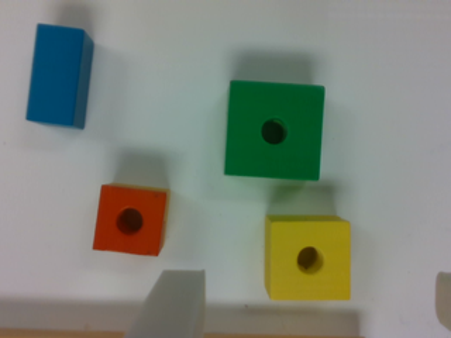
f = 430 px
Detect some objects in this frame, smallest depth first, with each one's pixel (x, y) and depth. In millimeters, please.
- blue block: [64, 55], 262 mm
- orange block: [130, 218], 279 mm
- green block: [275, 130], 284 mm
- yellow block: [306, 257], 289 mm

